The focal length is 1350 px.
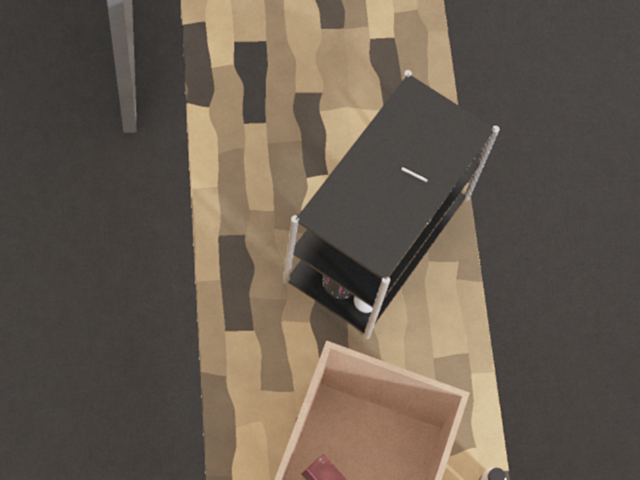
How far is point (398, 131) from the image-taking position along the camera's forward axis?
2402mm

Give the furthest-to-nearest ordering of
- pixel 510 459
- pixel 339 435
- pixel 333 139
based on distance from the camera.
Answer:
pixel 510 459 > pixel 333 139 > pixel 339 435

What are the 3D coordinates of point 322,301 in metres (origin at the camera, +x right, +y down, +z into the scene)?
(0.005, 0.117, 2.578)

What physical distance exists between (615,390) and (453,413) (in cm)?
105.9

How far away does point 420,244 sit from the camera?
2480 mm

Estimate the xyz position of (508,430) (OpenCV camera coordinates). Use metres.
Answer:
(0.451, 0.456, 3.239)

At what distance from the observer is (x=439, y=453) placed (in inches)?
92.63

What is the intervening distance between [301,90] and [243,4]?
0.766ft

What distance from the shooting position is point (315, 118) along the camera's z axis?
8.981 ft

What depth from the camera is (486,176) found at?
11.465 feet

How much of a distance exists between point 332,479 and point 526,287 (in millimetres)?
1216

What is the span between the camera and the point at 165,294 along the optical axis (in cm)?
330.4

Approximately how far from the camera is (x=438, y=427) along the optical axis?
2507 mm

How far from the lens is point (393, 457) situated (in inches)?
97.60

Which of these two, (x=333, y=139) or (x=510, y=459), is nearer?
(x=333, y=139)

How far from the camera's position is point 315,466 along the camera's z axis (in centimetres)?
231.2

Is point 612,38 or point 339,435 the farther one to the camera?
point 612,38

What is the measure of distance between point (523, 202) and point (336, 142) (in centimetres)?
90.4

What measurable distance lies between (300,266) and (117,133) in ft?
3.396

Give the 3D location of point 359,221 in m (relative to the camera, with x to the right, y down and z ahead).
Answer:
(0.068, -0.032, 2.329)

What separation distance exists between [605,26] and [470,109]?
1.545 feet

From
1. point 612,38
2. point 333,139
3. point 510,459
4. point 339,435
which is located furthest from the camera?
point 612,38
